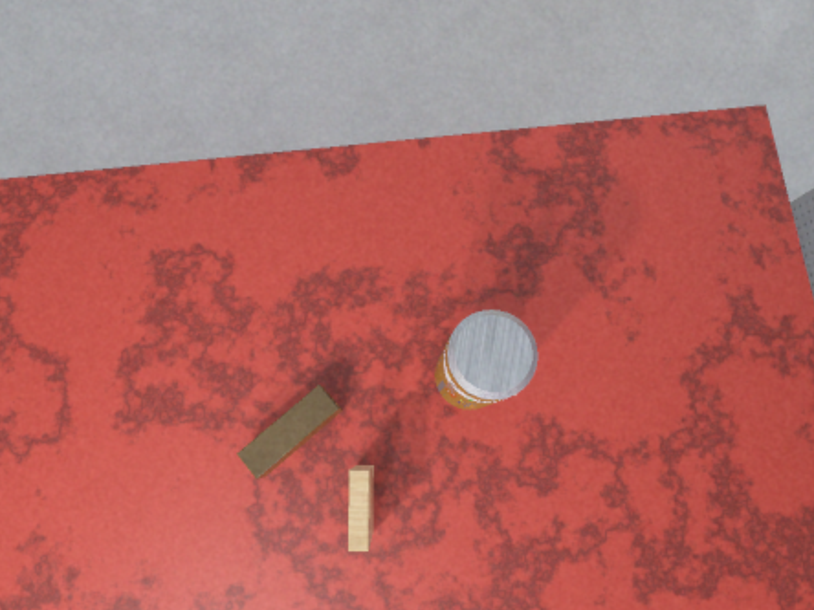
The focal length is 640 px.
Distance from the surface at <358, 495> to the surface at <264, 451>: 0.085 metres
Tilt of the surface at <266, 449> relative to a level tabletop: 0 deg
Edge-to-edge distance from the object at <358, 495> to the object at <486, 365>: 0.074 metres
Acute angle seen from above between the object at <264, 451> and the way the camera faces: 45 deg
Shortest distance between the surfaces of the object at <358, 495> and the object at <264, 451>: 0.038 metres
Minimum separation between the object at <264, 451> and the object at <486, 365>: 0.075 metres
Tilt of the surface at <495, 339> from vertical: 90 deg
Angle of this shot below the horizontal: 78 deg
